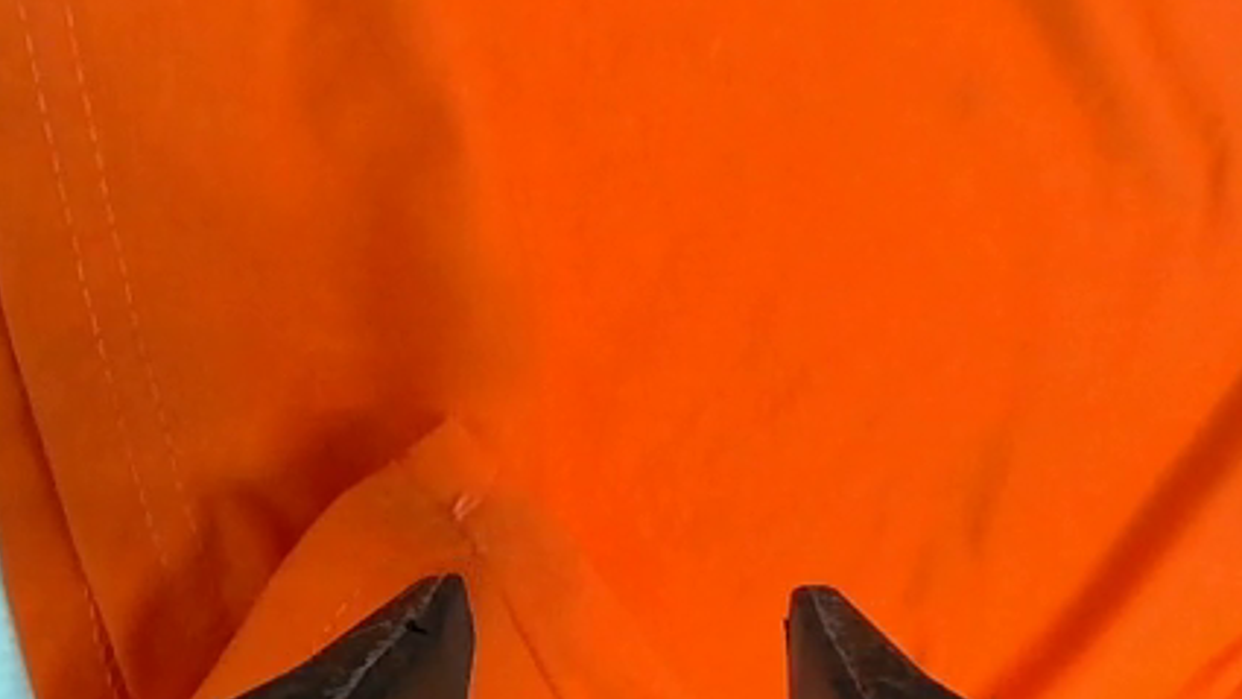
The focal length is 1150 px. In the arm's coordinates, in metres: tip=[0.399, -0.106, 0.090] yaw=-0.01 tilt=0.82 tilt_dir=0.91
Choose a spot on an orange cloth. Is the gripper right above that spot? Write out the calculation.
Orange cloth: at (1009, 203)
Where the gripper would land: (473, 515)
Offset right in the picture ~ 0.143 m
Offset up in the picture ~ 0.047 m
Picture right, in the arm's axes = (cos(yaw), sin(yaw)) = (cos(-0.01), sin(-0.01)) = (1.000, -0.010)
Picture up, in the arm's axes = (-sin(yaw), cos(yaw)) = (0.010, 1.000)
Move = offset right * picture right + offset up * picture up = 0.143 * (1.000, -0.010) + 0.047 * (0.010, 1.000) = (0.143, 0.046) m
Goal = tip + move = (0.399, -0.106) + (0.143, 0.046) = (0.542, -0.060) m
Distance to move = sqrt(0.143**2 + 0.046**2) = 0.150 m
Lined up (within 0.02 m)? 0.150 >= 0.02, so no
